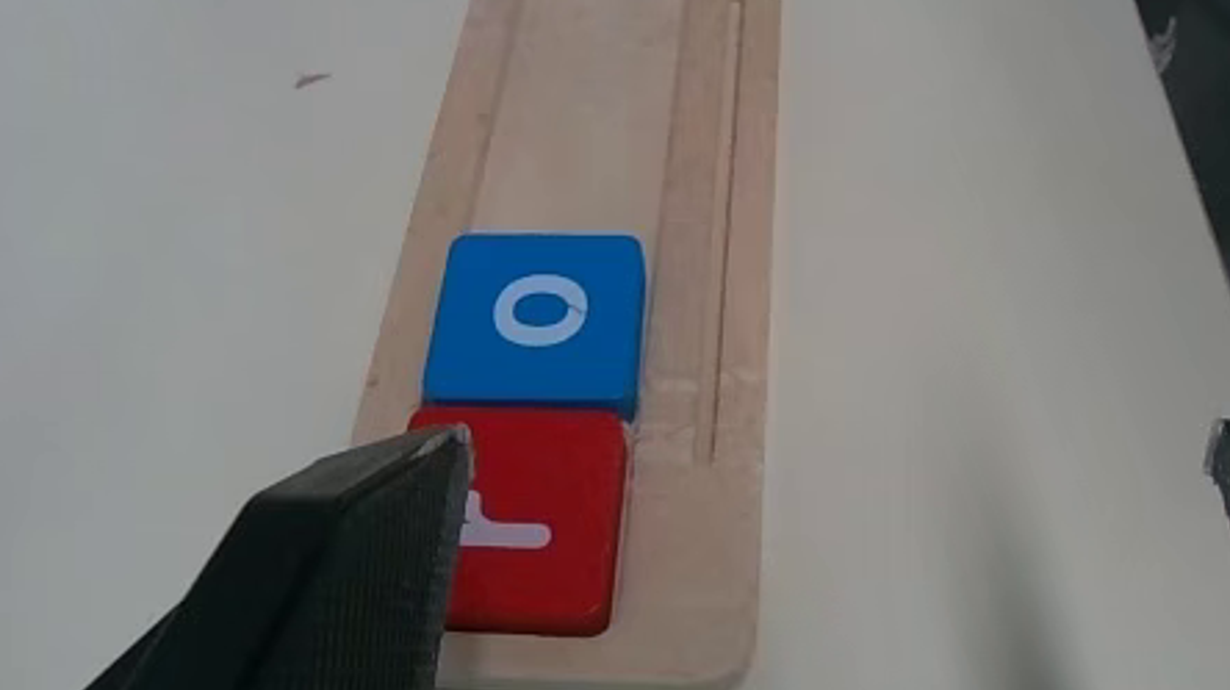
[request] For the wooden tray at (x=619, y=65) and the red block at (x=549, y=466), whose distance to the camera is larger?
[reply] wooden tray
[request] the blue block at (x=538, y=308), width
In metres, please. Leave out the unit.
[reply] 0.030
